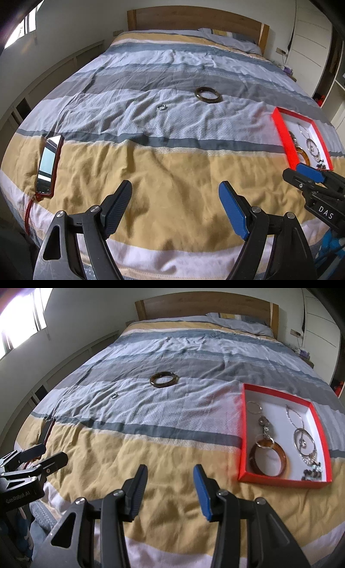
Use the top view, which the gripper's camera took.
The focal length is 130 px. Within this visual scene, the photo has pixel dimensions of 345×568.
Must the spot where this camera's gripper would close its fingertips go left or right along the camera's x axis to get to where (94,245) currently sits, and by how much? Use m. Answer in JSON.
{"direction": "left", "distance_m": 0.039}

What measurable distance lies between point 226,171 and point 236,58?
3.162 ft

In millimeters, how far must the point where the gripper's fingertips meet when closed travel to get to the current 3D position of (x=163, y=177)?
74

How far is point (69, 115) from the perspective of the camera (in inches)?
11.31

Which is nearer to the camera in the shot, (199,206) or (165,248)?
(165,248)

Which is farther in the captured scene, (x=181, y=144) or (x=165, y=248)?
(x=181, y=144)

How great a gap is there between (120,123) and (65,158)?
0.156 metres

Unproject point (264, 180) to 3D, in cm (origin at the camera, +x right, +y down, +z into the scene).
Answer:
(16.3, 6.2, 19.7)

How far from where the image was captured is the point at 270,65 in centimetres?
79.5

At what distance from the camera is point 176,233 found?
0.147m

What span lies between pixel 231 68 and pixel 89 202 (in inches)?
29.57

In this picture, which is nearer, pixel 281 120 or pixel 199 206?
pixel 199 206

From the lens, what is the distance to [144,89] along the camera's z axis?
366mm

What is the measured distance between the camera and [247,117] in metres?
0.306

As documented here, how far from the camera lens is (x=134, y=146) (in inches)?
9.42

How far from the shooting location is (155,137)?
0.839 feet

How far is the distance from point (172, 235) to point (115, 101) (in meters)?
0.342

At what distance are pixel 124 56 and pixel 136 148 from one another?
75.5cm

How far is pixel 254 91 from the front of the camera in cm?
40.4

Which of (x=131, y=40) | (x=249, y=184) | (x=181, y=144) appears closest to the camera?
(x=249, y=184)

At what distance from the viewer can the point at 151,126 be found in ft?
0.894

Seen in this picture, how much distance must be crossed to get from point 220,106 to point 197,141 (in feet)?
0.466

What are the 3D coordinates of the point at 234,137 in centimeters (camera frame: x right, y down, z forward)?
(12.4, -1.9, 25.9)

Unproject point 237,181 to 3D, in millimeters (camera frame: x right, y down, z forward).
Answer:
(103, 57, 199)

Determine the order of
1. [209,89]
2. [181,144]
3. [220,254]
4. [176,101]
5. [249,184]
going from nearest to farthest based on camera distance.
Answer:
[220,254]
[249,184]
[181,144]
[176,101]
[209,89]

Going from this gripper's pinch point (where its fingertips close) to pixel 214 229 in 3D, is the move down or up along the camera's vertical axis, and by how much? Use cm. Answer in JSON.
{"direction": "down", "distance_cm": 7.5}

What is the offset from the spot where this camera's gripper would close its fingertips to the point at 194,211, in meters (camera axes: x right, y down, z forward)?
(0.026, 0.055, 0.035)
